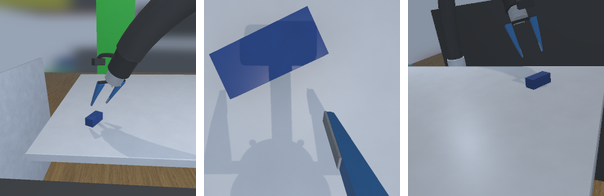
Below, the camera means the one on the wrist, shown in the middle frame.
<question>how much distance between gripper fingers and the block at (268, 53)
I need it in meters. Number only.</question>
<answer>0.069</answer>
